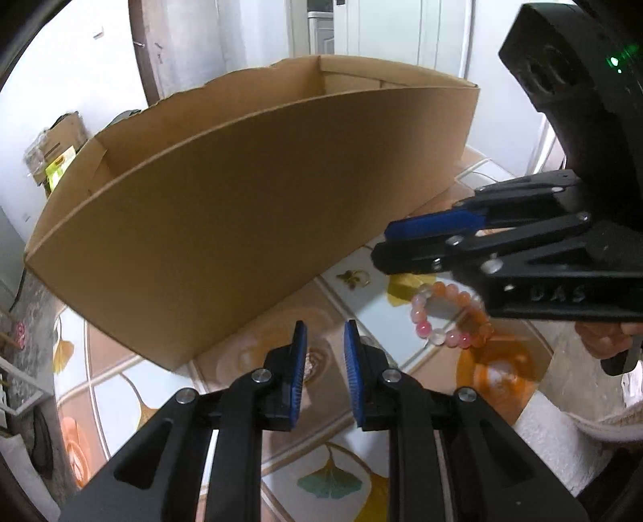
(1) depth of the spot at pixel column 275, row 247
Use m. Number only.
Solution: 0.113
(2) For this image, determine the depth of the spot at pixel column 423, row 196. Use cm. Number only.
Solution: 18.8
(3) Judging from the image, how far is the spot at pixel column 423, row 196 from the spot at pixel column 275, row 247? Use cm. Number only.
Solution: 14.0
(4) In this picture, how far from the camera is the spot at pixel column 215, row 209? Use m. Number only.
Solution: 0.078
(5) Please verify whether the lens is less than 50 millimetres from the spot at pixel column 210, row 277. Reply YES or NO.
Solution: NO
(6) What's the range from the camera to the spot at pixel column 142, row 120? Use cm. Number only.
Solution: 16.3
